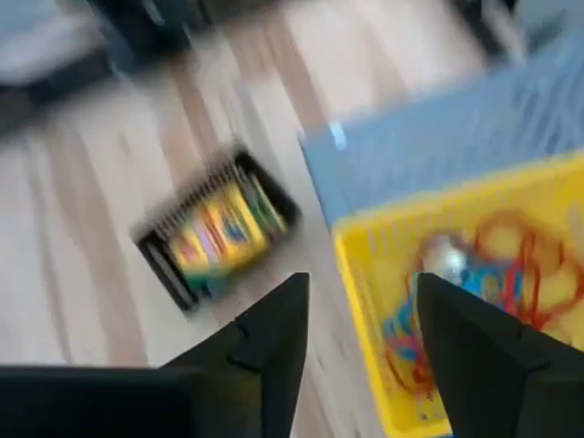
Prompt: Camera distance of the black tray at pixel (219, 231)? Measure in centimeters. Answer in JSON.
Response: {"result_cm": 42.8}

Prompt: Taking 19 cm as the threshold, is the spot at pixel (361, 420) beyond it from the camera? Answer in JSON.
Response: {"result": true}

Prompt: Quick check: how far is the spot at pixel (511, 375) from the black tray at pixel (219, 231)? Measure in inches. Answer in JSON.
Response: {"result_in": 15.2}

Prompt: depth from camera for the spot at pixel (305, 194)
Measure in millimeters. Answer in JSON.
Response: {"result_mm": 454}

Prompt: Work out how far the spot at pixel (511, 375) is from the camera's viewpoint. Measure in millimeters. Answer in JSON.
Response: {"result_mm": 58}

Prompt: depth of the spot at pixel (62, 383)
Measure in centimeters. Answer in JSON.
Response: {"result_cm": 3.7}

